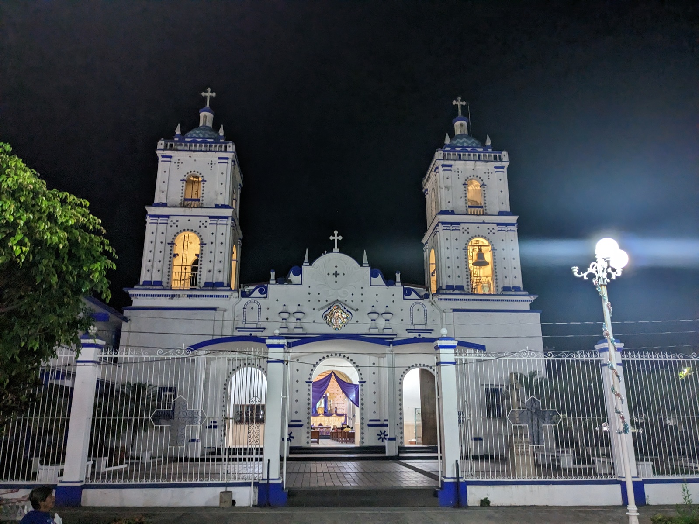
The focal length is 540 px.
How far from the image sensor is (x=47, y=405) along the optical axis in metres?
10.5

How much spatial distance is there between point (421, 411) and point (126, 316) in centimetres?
1159

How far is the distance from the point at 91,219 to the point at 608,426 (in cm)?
931

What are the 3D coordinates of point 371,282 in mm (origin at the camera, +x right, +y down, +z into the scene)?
(829, 779, 20609)

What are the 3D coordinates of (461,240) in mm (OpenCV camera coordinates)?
(4471, -845, 21438)

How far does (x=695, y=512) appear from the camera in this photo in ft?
26.6

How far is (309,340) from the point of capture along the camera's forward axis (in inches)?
675

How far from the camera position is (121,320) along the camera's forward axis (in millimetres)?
20000

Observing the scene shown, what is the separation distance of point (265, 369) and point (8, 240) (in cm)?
1283

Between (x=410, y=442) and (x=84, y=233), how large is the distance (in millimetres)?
18600

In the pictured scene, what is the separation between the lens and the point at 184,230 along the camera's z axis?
68.3 ft

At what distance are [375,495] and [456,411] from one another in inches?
87.7

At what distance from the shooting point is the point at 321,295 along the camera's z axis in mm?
20250

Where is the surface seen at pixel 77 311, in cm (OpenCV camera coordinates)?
(-364, 66, 720)

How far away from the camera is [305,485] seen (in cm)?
1070

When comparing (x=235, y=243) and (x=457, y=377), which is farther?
(x=235, y=243)

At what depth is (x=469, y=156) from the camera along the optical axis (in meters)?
22.5

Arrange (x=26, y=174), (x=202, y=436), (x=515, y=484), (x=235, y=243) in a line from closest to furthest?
1. (x=26, y=174)
2. (x=515, y=484)
3. (x=202, y=436)
4. (x=235, y=243)

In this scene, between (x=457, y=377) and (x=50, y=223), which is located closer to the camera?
(x=50, y=223)

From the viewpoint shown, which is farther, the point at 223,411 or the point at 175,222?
the point at 175,222

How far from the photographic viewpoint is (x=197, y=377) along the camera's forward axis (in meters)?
13.3

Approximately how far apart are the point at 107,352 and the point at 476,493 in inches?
290

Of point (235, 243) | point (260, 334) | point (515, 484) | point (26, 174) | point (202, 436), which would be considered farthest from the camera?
point (235, 243)
